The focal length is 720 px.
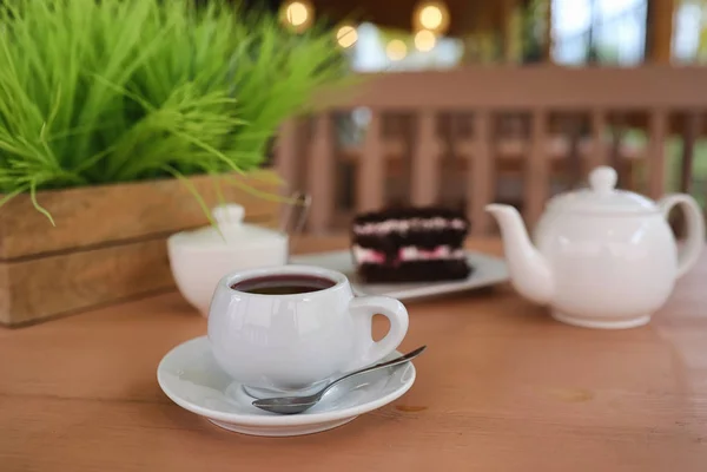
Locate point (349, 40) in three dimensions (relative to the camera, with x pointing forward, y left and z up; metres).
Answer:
(0.97, 0.01, 0.26)

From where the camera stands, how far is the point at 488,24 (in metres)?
8.45

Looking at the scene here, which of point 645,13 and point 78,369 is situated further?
point 645,13

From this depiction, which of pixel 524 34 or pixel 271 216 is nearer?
pixel 271 216

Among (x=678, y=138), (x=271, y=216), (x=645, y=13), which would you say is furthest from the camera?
(x=645, y=13)

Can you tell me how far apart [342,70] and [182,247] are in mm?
444

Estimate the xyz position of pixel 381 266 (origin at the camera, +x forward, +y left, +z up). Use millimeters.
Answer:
(873, -34, -36)

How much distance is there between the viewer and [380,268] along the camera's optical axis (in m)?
0.87

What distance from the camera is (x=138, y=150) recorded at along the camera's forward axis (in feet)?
2.68

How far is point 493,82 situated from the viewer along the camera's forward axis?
59.2 inches

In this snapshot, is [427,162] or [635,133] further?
[635,133]

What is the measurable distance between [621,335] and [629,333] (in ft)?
0.05

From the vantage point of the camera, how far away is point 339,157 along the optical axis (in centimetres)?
282

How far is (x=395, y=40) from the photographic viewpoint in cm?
1223

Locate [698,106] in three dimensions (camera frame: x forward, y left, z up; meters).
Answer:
(1.47, -0.70, 0.26)

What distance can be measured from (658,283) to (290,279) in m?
0.40

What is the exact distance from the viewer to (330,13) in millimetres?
6105

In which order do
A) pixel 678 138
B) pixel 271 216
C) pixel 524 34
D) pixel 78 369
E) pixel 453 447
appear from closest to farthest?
1. pixel 453 447
2. pixel 78 369
3. pixel 271 216
4. pixel 678 138
5. pixel 524 34

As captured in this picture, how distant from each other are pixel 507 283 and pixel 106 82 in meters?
0.54

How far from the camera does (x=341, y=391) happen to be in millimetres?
521

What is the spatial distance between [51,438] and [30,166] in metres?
0.32

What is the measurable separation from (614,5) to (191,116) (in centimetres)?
732

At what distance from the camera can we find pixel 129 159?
826 mm
